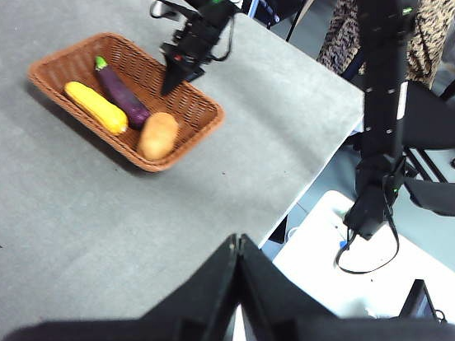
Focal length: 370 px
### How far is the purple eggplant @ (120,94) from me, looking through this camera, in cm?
64.6 centimetres

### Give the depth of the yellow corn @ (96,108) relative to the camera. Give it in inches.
23.3 inches

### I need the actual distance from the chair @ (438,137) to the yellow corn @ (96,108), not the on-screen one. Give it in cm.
139.4 centimetres

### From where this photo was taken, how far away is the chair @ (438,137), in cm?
152.4 centimetres

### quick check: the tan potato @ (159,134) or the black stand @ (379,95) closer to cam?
The black stand

